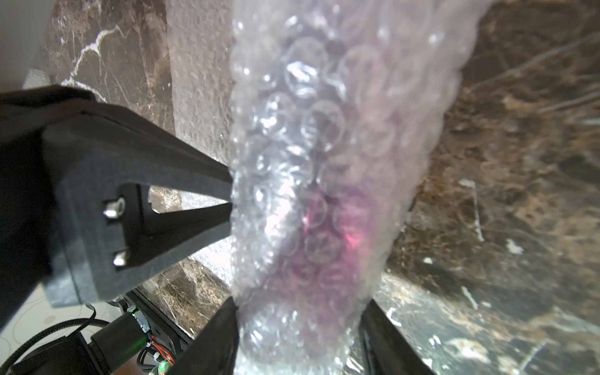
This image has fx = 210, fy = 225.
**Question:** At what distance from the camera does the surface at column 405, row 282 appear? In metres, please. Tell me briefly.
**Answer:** Around 0.104 meters.

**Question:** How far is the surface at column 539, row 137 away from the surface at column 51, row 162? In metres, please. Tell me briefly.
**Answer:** It comes to 0.147 meters.

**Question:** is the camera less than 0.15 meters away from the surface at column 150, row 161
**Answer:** Yes.

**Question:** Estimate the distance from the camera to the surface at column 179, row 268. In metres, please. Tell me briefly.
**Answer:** About 0.247 meters.

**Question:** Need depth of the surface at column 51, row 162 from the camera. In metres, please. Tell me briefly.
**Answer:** 0.058 meters, roughly.

